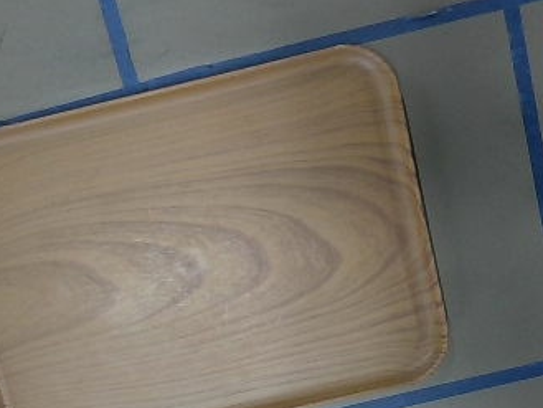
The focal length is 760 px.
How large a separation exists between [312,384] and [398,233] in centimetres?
11.6

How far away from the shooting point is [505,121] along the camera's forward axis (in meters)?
0.487

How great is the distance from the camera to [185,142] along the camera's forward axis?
0.489 m

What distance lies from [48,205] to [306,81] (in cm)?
18.2

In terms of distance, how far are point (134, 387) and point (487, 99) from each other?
297 mm

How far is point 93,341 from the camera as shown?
50.3 cm

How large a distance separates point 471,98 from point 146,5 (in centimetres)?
21.0

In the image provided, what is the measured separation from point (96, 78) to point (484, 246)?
0.886ft

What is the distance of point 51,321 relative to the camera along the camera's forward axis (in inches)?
19.75

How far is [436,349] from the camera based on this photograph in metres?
0.499

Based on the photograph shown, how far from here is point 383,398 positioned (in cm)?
50.6

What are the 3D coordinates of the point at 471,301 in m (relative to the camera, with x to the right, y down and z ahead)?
(0.132, 0.064, 0.499)

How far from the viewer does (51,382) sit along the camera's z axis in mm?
506

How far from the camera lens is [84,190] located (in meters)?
0.493

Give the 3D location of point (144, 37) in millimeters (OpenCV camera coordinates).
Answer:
(-79, -103, 483)

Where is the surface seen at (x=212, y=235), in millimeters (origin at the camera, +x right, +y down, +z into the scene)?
(-38, 21, 495)

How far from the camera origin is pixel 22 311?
0.501 m

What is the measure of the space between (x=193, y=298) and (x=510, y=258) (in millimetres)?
210
